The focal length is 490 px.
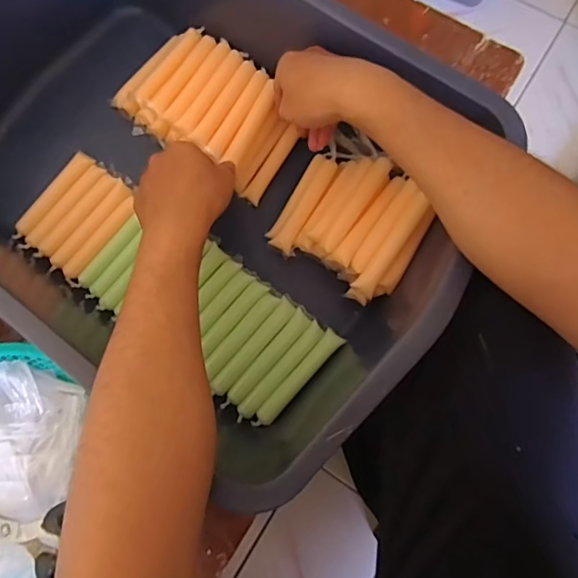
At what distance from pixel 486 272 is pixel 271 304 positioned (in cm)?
20.5

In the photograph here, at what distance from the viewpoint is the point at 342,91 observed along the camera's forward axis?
1.154ft

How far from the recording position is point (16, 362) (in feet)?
1.284

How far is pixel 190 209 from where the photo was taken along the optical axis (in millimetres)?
354

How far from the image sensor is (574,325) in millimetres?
321

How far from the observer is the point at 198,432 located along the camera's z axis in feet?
0.963

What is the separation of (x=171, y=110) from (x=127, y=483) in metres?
0.362

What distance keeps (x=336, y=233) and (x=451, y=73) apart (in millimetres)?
160

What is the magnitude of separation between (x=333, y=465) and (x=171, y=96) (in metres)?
0.545

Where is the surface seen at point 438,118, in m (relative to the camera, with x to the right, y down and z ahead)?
(0.101, -0.118, 0.335)

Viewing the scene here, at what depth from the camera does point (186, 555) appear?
10.70 inches

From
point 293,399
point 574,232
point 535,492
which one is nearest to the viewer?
point 574,232

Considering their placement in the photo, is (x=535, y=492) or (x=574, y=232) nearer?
(x=574, y=232)

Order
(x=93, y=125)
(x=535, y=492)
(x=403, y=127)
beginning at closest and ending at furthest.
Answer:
(x=403, y=127) < (x=535, y=492) < (x=93, y=125)

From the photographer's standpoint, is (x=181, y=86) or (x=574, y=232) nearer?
(x=574, y=232)

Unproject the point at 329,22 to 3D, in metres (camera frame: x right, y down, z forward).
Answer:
(0.034, -0.227, 0.406)

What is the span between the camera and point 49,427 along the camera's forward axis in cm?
40.5

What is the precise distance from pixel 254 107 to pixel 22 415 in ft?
1.147

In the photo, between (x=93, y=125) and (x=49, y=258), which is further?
(x=93, y=125)

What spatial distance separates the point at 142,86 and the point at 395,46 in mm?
261

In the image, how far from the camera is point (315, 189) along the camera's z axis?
493 millimetres

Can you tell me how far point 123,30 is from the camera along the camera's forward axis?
0.543 meters

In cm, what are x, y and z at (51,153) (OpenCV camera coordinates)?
(-28.2, -16.2, 55.8)
